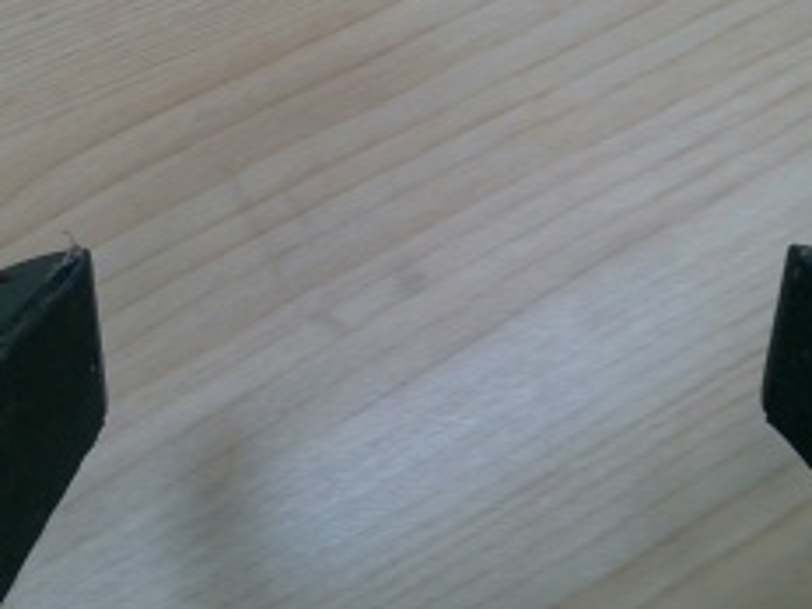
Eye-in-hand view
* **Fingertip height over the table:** 2cm.
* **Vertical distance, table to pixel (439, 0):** 0cm.
